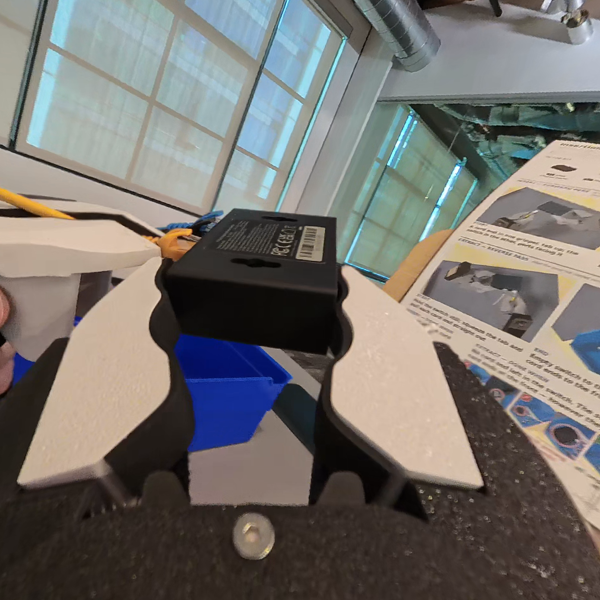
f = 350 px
What's the 3D distance the grey worktop near (245, 476) to the blue bin near (227, 386)? Measure in m.
Answer: Around 0.11 metres.
Need depth of point (199, 179) from the camera. Measure in m.
Answer: Roughly 2.96 metres.
What's farther from the viewpoint: the black switch near (256, 278) or point (128, 100)?
Answer: Point (128, 100) is farther.
which one is more distant the blue bin near (227, 386) or point (201, 100)
Answer: Point (201, 100) is the farther one.
